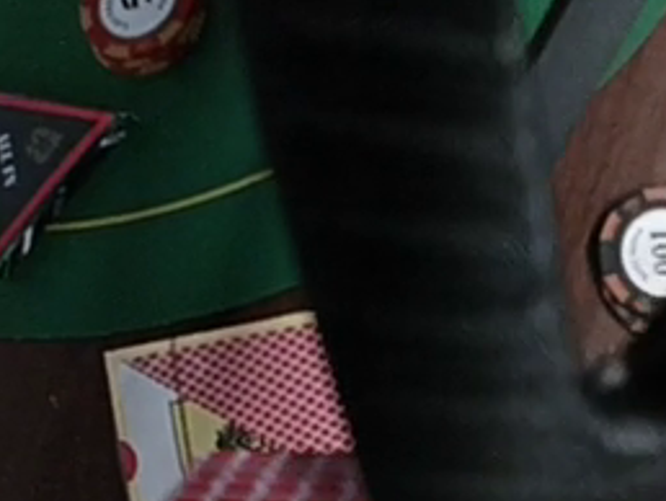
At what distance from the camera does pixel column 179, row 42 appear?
27.1 centimeters
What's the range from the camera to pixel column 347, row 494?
6.8 centimeters
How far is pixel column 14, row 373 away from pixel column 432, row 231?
27.5 centimeters
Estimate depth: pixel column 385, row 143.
3.0 centimeters
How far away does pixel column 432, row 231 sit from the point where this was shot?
3.0 centimeters
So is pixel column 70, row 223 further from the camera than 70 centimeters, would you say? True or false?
false
